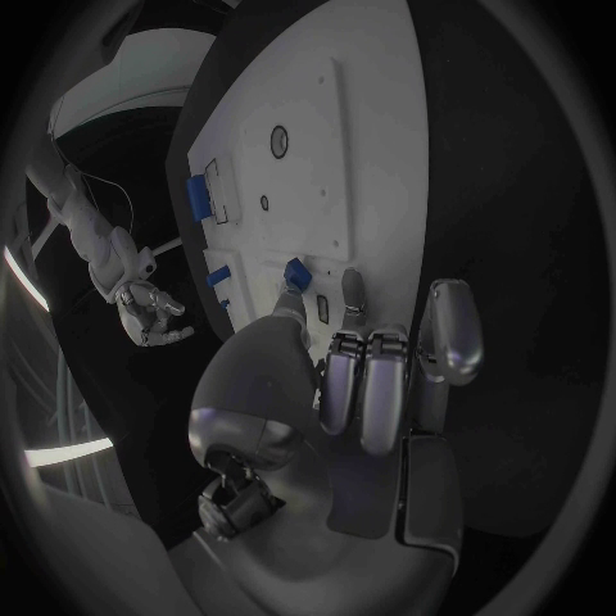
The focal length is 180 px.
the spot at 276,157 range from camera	125 mm
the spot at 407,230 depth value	99 mm
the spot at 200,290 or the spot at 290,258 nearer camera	the spot at 290,258
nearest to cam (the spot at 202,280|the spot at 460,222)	the spot at 460,222
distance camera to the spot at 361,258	128 mm
